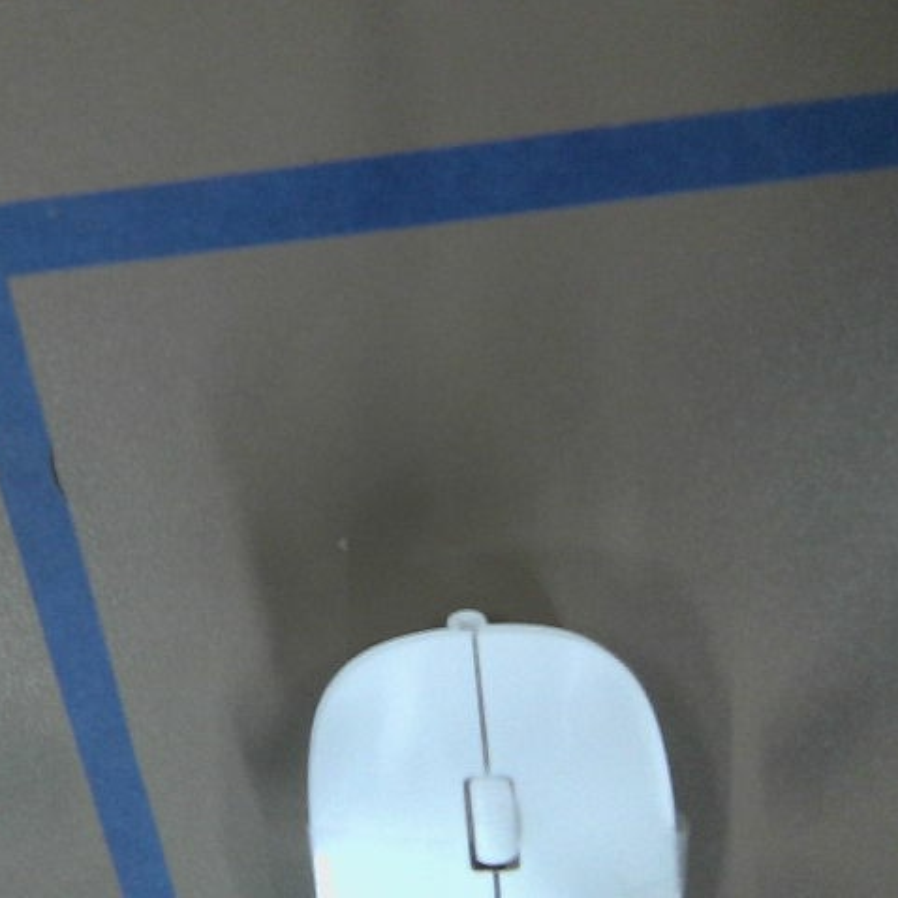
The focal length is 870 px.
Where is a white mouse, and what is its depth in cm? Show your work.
Location: (489, 758)
Edges: (310, 754), (664, 754)
Apparent span = 664 - 310 = 354 px
Physical span: about 5.4 cm
Distance from the camera = focal length * physical span / apparent span = 870 * 5.4 / 354 = 13.3 cm
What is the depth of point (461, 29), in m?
0.114
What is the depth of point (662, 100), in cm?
11.7
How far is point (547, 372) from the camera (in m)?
0.132
